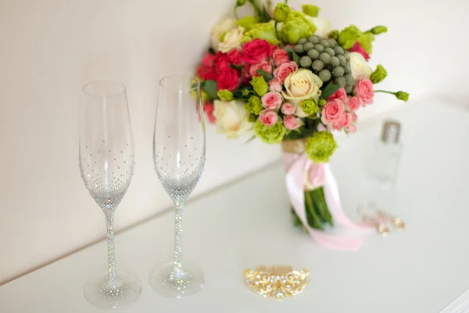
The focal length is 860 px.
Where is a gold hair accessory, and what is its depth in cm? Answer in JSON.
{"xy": [277, 281], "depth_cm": 101.7}
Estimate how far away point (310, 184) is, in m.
1.10
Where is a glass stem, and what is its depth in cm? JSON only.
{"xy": [111, 246], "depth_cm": 98.0}
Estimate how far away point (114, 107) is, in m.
0.91
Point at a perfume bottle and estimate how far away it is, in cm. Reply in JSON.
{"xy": [387, 155], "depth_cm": 125.7}
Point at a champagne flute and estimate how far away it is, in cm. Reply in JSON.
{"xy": [107, 179], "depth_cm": 94.1}
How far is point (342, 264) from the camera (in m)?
1.06
